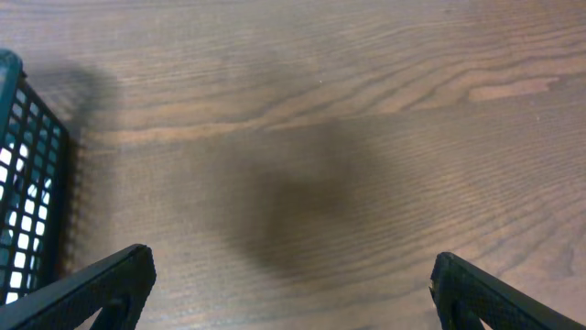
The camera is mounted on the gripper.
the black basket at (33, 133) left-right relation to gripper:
left
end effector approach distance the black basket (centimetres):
13.4
